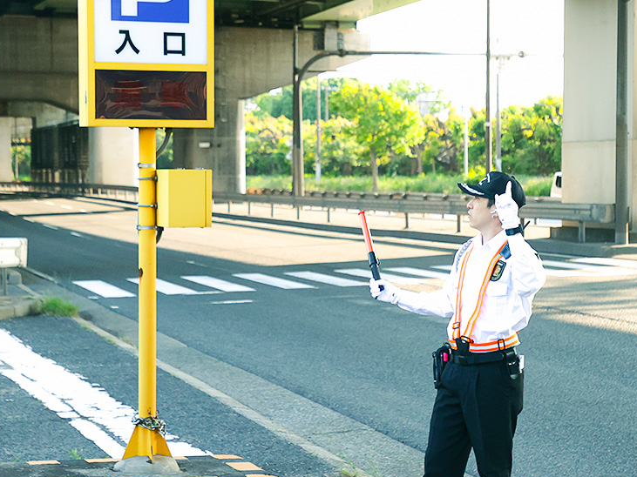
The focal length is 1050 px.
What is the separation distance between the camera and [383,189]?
243 feet

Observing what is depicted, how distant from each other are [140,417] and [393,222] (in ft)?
97.4

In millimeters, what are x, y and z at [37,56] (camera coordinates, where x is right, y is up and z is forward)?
(-13454, 8758, 50890)

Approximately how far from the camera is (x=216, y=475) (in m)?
5.88

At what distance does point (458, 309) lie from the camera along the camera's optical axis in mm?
4616

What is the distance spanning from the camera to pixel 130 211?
47160 mm

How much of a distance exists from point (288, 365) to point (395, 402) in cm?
195

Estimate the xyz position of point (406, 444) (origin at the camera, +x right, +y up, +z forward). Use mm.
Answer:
(610, -1429, 7300)

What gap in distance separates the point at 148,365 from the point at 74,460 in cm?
82

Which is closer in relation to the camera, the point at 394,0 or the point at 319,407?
the point at 319,407

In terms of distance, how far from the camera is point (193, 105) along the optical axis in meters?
6.07

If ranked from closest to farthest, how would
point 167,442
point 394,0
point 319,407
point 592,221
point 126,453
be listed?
point 126,453 < point 167,442 < point 319,407 < point 592,221 < point 394,0

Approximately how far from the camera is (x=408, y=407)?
8.42 m

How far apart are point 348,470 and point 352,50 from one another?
40.9 meters

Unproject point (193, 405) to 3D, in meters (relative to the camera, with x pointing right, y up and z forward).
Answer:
(-0.99, -1.32, 8.36)

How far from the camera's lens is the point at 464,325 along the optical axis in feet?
14.9

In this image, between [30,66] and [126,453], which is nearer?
[126,453]

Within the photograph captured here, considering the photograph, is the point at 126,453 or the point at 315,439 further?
the point at 315,439

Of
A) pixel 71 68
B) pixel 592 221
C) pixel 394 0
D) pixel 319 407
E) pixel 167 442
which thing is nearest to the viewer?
pixel 167 442

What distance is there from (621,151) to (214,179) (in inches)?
1300

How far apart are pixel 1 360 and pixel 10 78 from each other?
46.1m

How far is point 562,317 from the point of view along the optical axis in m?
13.3

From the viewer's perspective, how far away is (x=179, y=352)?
1106 centimetres
